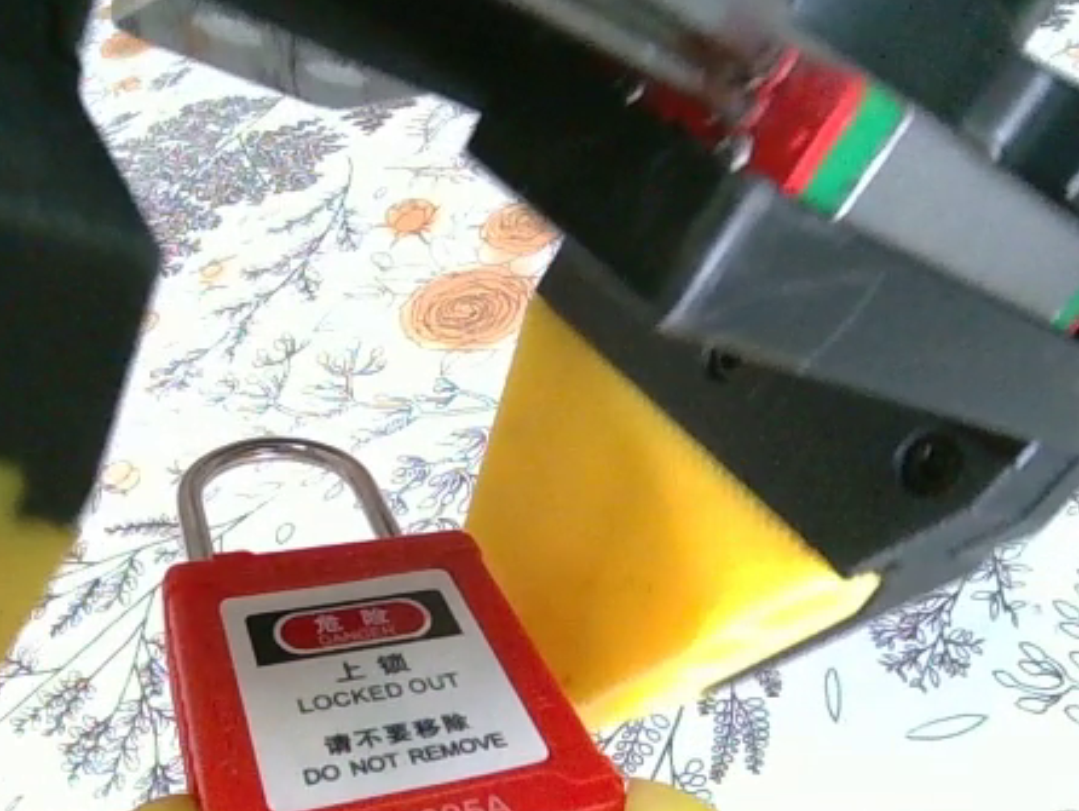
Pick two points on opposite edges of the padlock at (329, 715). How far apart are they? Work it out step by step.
True span: about 3.6 cm
Edge pixels: (182, 737), (553, 682)
Apparent span = sqrt((553 - 182)^2 + (737 - 682)^2) = 375 px
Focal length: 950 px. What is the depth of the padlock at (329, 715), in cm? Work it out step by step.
Depth = focal length * true span / apparent span = 950 * 3.6 / 375 = 9.1 cm
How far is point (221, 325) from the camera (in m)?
0.287
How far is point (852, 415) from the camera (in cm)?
9.3
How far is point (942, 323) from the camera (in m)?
0.062
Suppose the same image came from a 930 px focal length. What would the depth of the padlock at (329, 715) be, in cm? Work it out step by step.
Depth = focal length * true span / apparent span = 930 * 3.6 / 375 = 8.9 cm
